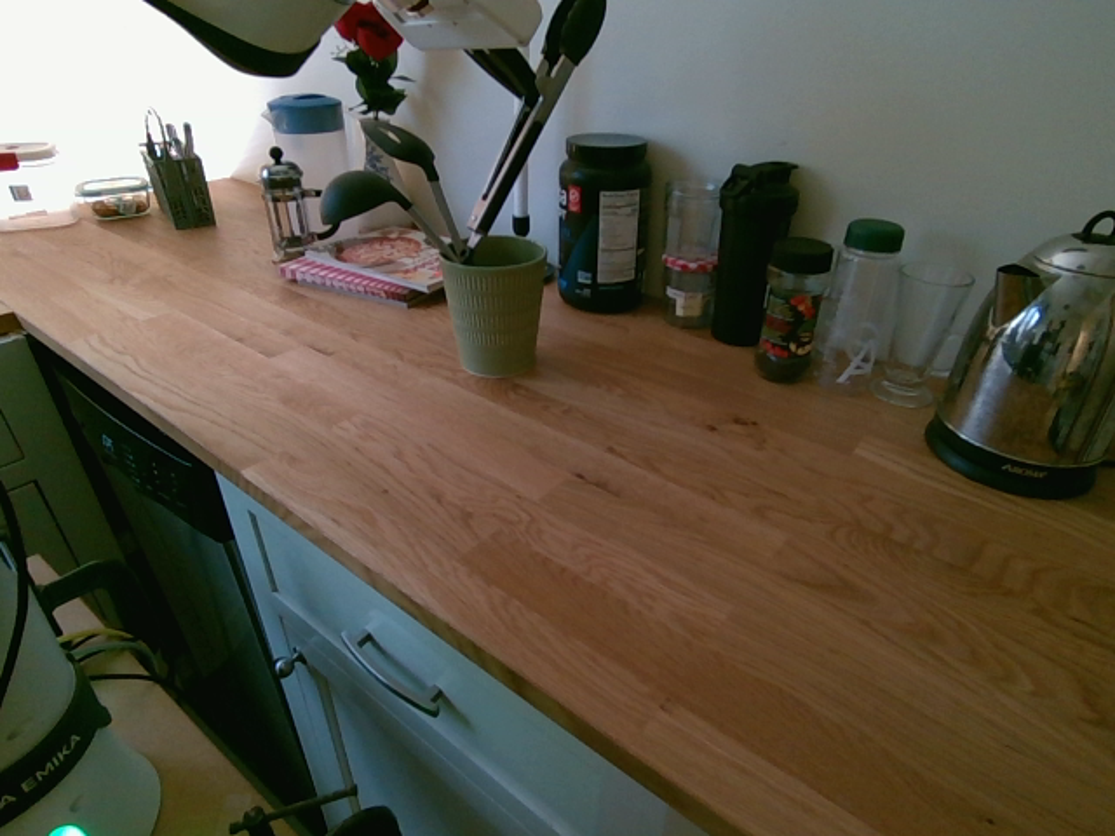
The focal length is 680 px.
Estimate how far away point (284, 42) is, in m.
0.516
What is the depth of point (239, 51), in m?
0.511
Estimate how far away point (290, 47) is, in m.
0.522
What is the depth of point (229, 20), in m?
0.493
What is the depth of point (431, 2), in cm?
58.9
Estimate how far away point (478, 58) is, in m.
0.688
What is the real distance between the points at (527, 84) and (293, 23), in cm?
26.9
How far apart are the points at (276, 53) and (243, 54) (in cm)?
2.4
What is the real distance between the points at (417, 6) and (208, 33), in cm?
19.4
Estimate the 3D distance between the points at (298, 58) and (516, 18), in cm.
18.4
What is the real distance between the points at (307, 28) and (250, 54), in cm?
4.8
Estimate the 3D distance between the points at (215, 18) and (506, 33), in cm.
22.9
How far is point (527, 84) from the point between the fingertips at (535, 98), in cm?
2.7
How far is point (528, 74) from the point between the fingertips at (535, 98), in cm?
3.2
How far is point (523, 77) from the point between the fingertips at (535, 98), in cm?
3.5
